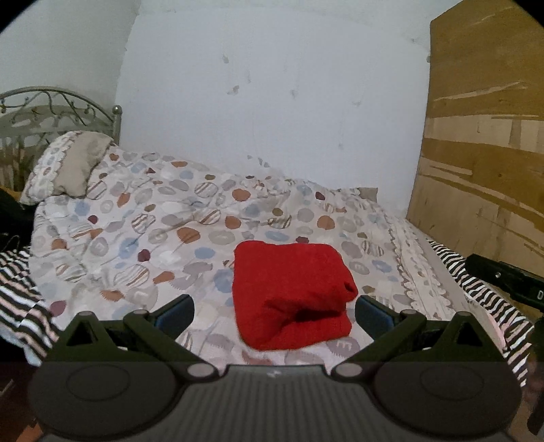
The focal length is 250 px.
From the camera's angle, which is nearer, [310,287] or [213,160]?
[310,287]

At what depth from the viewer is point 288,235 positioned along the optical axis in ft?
2.437

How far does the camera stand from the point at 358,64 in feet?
4.610

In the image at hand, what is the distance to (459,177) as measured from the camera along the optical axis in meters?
1.120

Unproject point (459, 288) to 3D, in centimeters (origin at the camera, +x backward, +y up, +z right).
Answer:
(-62.0, -16.1, 57.3)

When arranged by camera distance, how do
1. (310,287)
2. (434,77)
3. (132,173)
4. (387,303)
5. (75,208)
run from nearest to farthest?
(310,287) → (387,303) → (75,208) → (132,173) → (434,77)

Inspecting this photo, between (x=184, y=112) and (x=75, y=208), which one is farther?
(x=184, y=112)

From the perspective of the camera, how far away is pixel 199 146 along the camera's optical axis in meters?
1.650

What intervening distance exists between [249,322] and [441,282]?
574mm

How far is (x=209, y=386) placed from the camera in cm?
5.1

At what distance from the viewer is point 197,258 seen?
1.864 feet

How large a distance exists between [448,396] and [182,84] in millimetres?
1975

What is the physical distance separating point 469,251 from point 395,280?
0.774 m

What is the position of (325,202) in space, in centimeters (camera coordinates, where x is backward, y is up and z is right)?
(-91.3, 12.6, 18.5)

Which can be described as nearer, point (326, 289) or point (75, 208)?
point (326, 289)

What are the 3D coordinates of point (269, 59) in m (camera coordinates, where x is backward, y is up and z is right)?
(-1.428, 1.217, -0.036)

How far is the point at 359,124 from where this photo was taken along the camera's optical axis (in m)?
1.560

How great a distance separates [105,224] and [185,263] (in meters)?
0.313

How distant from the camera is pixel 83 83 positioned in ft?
3.485

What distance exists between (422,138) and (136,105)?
2178 mm

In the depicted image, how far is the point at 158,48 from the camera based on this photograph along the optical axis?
137.6 centimetres

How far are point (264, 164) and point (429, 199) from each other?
1.152 m

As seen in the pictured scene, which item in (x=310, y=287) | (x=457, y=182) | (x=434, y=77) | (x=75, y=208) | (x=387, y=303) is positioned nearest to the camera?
(x=310, y=287)
